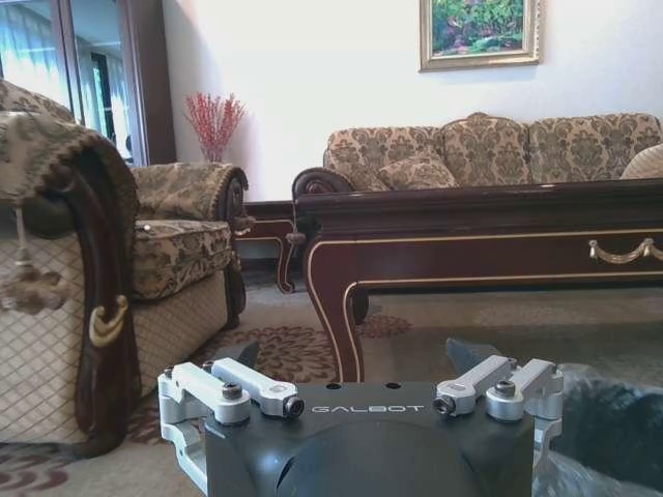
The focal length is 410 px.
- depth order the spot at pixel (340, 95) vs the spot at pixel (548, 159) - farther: The spot at pixel (340, 95).
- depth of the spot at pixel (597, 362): 1.15 m.
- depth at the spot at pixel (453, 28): 2.71 m.
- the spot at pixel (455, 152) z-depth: 2.54 m.
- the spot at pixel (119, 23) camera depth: 2.48 m.
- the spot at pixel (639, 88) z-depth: 2.66 m.
